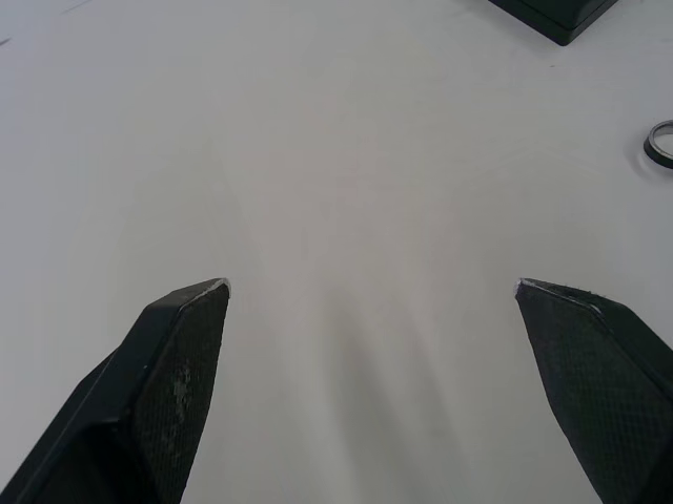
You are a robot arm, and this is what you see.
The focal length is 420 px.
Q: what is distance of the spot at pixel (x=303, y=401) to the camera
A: Approximately 15.6 cm.
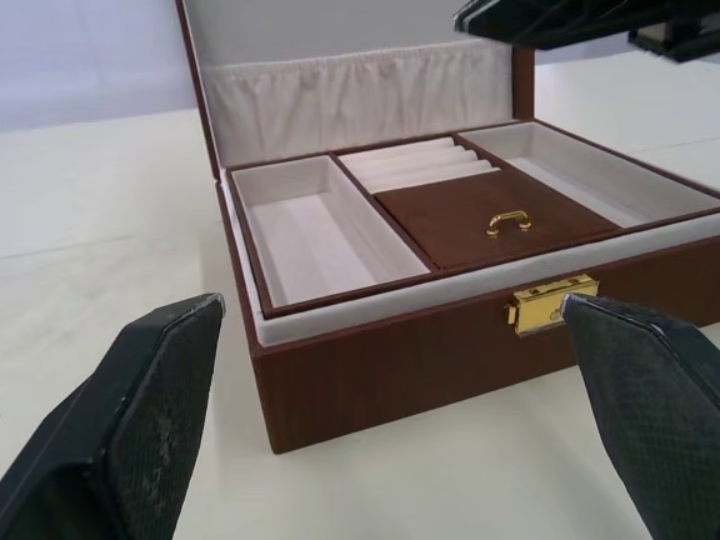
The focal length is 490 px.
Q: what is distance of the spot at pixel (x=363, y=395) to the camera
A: Approximately 18.5 cm.
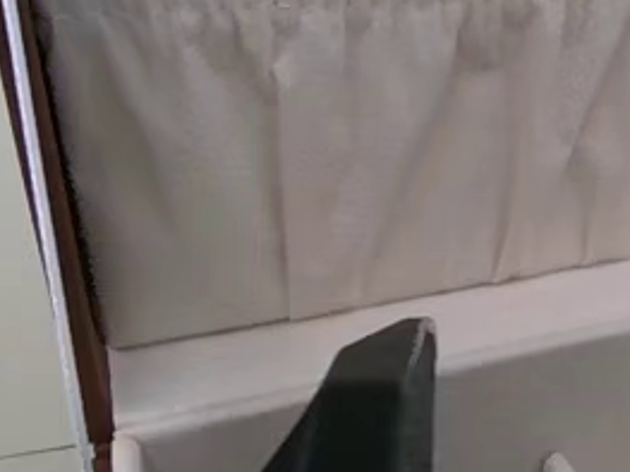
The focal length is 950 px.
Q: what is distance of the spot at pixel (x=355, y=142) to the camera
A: Approximately 15.6 cm.
